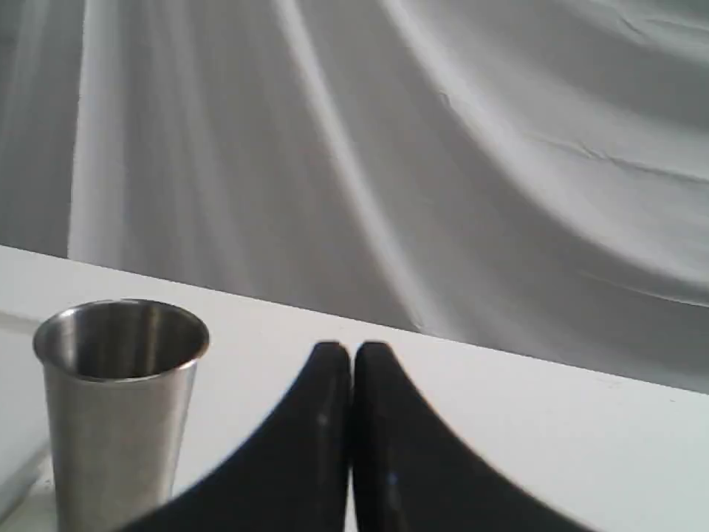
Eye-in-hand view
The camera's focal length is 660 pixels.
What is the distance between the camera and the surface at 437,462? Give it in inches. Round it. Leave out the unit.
3
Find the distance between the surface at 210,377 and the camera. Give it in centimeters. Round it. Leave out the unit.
50
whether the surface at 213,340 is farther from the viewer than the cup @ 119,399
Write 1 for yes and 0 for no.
1
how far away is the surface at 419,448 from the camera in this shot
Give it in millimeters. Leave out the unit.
81
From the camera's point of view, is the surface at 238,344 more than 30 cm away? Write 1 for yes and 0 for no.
1
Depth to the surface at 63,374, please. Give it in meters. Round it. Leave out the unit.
0.29
